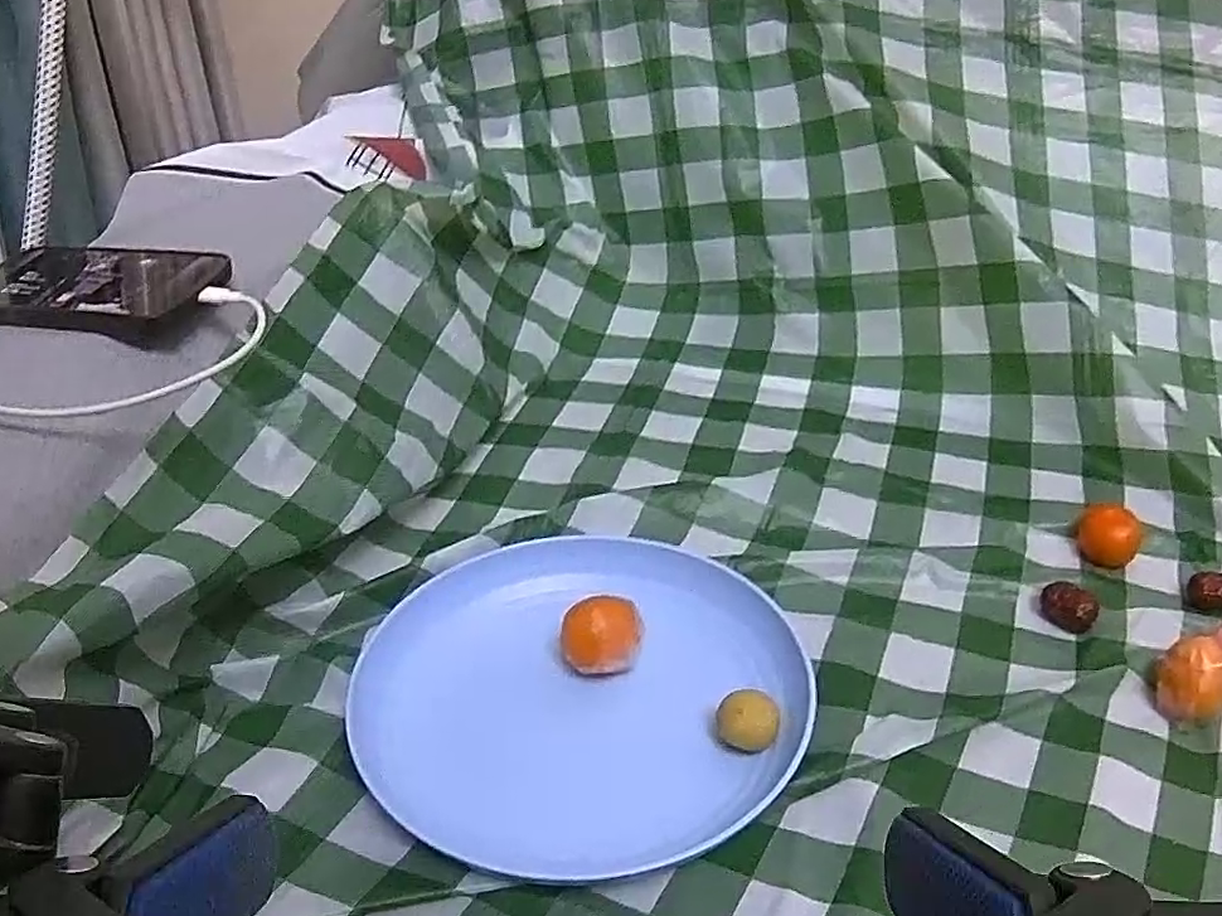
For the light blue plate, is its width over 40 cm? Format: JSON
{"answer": false}

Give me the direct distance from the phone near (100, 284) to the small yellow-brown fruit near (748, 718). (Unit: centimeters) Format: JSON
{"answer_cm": 38.3}

